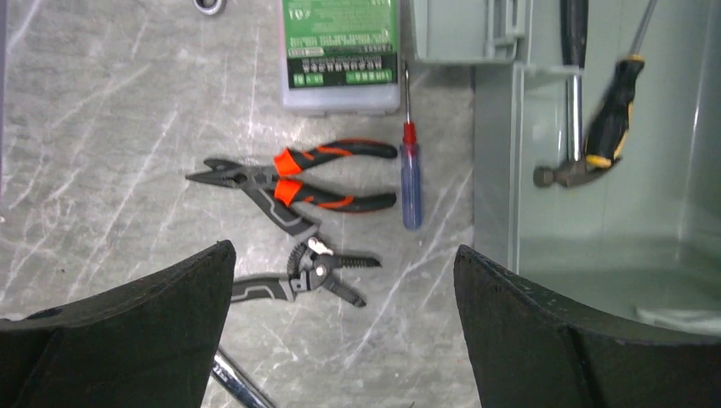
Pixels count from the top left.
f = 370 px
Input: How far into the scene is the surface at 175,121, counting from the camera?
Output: 29.2 centimetres
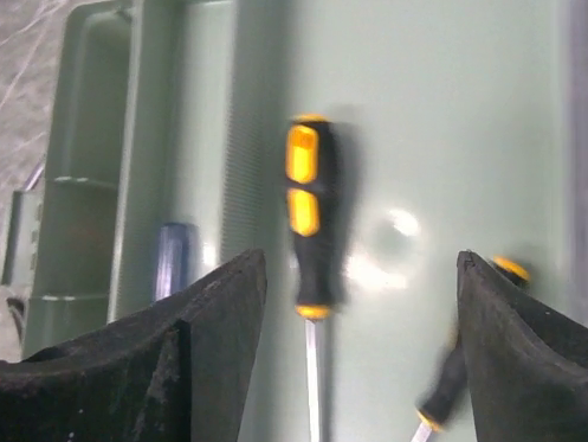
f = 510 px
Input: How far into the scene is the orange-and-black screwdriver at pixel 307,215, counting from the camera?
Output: 26.0 centimetres
